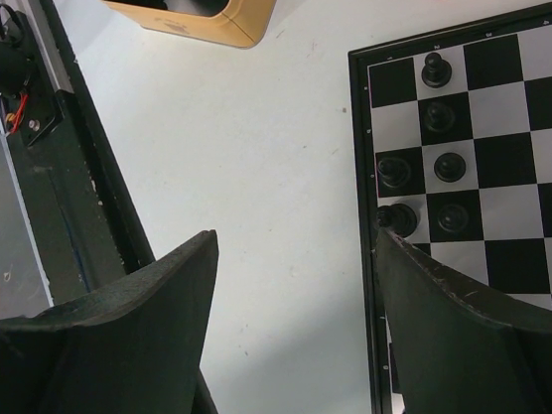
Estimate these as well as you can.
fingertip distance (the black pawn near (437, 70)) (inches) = 7.3
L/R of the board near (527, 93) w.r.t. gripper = right
